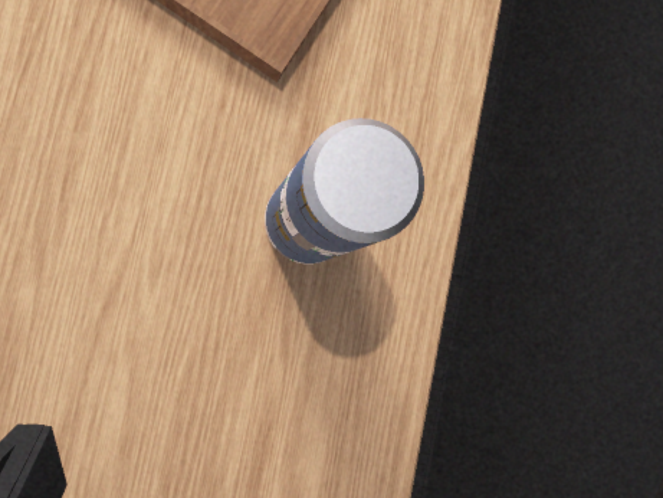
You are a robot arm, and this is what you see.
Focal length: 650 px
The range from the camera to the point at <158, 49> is 0.390 m.
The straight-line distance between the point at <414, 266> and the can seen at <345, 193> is 0.157 m.
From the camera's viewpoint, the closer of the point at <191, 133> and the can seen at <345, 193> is the can seen at <345, 193>.
